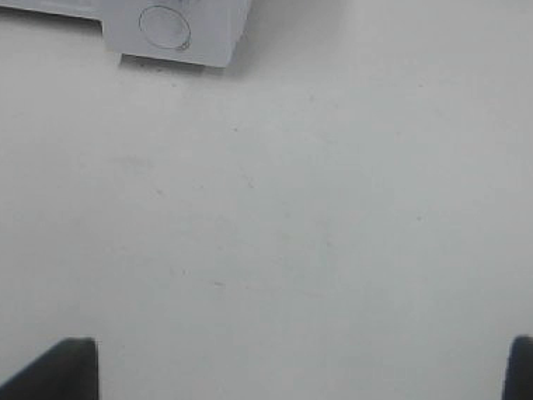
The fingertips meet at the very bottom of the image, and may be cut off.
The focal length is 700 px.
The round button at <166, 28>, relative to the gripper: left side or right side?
Left.
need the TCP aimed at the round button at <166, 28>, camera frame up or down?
Up.
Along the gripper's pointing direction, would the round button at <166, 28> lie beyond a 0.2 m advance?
Yes.
